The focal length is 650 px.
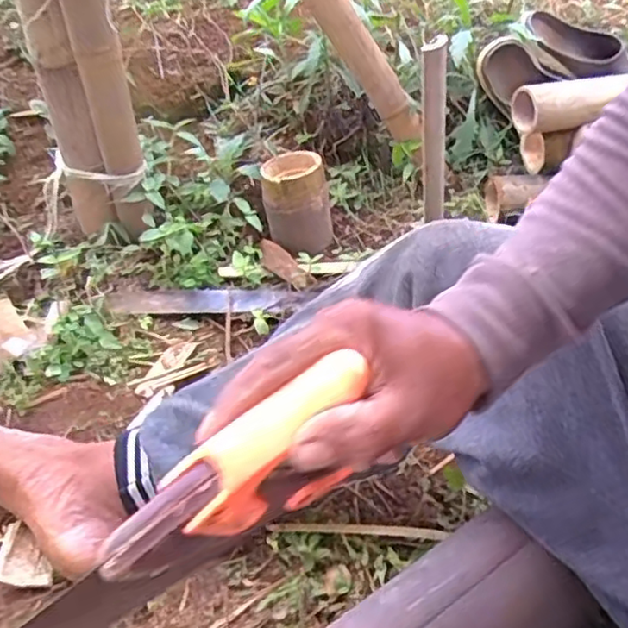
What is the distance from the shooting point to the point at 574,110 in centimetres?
81.7

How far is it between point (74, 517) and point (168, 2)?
88.6cm

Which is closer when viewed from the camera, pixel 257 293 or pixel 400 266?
pixel 400 266

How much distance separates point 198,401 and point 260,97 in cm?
55.5

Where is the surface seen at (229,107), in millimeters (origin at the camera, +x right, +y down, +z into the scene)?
(-126, -312, 962)

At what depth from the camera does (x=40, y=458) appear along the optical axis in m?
0.608

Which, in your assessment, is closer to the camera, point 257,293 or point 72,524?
point 72,524

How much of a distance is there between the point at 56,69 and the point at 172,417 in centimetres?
47.4

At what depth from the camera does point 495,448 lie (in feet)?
1.463

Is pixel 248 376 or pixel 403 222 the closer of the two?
pixel 248 376

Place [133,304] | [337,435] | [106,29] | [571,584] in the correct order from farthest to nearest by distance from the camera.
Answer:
1. [133,304]
2. [106,29]
3. [571,584]
4. [337,435]

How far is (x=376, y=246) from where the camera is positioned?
3.030 feet

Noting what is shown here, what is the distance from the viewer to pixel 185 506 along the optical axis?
0.293m

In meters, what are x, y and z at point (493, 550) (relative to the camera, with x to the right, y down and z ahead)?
(0.125, 0.163, 0.464)

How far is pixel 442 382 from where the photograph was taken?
0.311 m

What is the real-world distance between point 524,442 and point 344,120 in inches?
26.78

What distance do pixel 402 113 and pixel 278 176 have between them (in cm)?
19.5

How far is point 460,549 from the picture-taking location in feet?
1.551

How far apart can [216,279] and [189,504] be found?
625 millimetres

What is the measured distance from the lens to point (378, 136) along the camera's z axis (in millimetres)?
982

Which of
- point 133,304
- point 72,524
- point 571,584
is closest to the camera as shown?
point 571,584

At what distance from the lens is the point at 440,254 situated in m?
0.490

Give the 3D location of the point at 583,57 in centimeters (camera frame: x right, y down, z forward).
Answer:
(41.9, -39.9, 97.2)
